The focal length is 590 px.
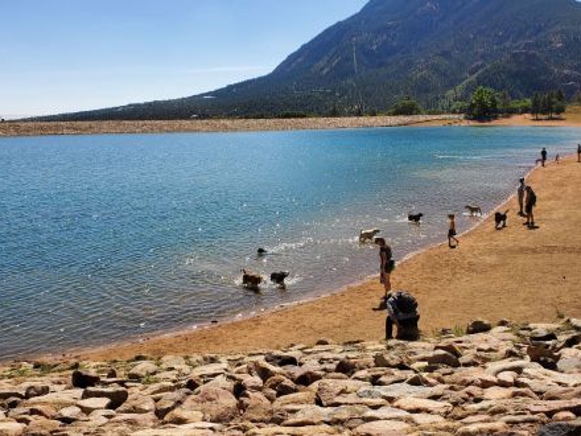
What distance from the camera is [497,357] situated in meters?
10.8

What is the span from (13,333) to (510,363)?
675 inches

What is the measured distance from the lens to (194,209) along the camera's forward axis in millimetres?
46012

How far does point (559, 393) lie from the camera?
26.0 ft

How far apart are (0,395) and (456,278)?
58.2 ft

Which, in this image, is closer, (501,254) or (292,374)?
(292,374)

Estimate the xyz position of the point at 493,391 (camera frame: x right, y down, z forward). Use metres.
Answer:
(2.86, 2.45, 8.34)

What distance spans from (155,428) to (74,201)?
48.3m

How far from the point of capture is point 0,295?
81.0 feet

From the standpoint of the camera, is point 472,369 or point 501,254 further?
point 501,254

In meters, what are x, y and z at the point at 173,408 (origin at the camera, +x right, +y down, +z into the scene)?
(-1.73, 2.82, 8.68)

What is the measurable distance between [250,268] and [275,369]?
59.3ft

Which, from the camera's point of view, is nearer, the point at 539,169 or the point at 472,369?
the point at 472,369

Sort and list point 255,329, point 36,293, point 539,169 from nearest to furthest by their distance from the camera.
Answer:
point 255,329 < point 36,293 < point 539,169

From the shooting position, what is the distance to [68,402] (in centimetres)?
931

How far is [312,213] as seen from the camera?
42.8m

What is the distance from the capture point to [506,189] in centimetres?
5113

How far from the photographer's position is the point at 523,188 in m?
36.0

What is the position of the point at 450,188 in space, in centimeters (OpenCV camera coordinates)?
(1449, -268, 5332)

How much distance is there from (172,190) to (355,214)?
23576 mm

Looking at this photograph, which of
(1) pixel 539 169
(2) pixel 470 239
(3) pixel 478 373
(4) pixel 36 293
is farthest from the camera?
(1) pixel 539 169

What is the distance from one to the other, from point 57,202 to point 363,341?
4320 cm

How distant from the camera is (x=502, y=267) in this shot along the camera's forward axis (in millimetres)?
24310
